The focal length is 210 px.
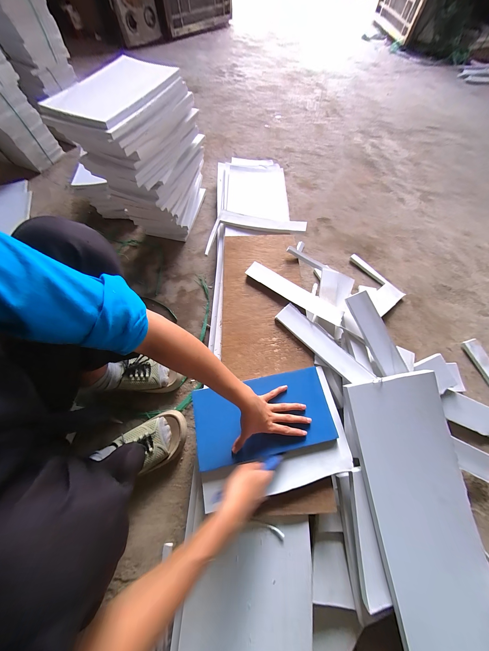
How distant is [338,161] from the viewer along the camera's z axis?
3.415ft

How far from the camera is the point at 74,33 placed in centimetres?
147.3

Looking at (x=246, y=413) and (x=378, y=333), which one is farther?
(x=378, y=333)

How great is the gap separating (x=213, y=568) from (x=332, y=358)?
475 millimetres

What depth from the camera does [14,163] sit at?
882mm

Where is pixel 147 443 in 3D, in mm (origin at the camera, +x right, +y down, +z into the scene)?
(-210, 255, 447)

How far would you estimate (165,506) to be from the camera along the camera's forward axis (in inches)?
17.99

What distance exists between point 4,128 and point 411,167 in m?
1.711

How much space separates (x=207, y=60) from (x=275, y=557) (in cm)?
243.8

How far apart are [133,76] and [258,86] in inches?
49.53

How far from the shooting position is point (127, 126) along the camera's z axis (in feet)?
1.373

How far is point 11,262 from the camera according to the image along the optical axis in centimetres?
15.7

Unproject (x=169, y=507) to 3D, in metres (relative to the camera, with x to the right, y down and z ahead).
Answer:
(-0.164, 0.401, 0.456)

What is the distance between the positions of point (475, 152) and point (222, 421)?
1.794m

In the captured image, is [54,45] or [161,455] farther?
[54,45]

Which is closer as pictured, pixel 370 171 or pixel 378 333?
pixel 378 333

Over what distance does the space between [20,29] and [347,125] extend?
1413 millimetres

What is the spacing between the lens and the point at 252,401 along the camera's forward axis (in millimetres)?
360

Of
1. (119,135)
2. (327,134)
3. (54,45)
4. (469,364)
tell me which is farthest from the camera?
(327,134)

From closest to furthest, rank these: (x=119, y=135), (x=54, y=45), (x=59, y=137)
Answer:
(x=119, y=135) < (x=54, y=45) < (x=59, y=137)

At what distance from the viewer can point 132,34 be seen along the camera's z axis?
139.0 cm

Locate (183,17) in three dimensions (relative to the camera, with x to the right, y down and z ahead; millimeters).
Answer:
(-457, -2317, 1558)

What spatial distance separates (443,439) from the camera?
18.19 inches
